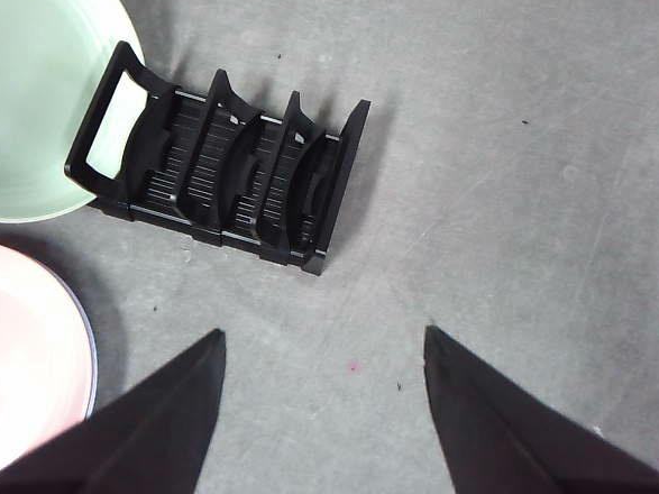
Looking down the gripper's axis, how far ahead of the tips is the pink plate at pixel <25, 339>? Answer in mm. About 210 mm along the axis.
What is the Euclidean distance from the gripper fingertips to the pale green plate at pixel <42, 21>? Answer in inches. Distance is 14.3 in.
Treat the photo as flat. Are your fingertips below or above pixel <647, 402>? The fingertips appear above pixel <647, 402> in the photo.
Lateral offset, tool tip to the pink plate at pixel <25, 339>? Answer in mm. I'd say 218 mm left.
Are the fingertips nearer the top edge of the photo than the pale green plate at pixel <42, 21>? No.
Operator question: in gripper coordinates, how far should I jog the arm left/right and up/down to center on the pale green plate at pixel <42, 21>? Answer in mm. Shift 204 mm left and 75 mm up.
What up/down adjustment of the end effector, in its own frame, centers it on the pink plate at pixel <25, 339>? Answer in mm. Move the gripper 141 mm down.
